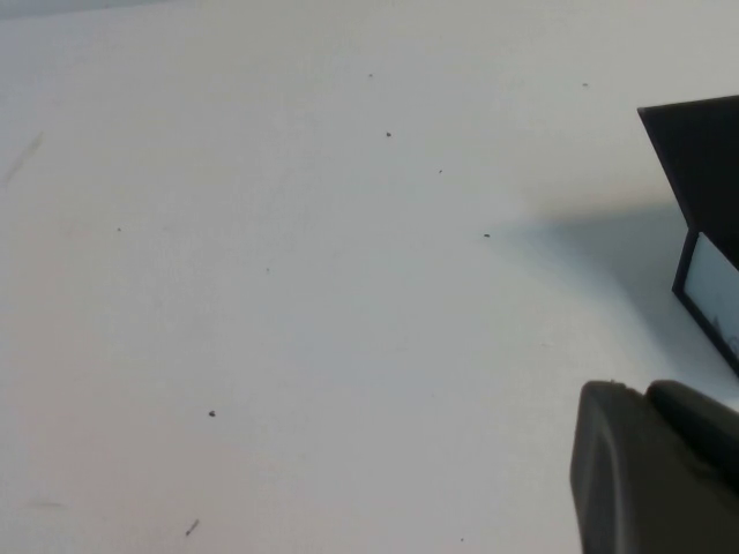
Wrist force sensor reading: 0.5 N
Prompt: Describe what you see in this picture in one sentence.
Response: A pale, mostly bare surface dotted with small dark specks and marks, with part of a black-edged object at the right edge and dark gripper fingers in the lower right corner.

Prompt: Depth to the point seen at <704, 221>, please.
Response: 26.8 cm

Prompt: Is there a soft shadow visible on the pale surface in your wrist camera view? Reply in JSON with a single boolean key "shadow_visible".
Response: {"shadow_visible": true}

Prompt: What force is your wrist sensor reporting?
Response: My wrist force sensor reads 0.5 N.

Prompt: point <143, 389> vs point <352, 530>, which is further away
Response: Point <143, 389>

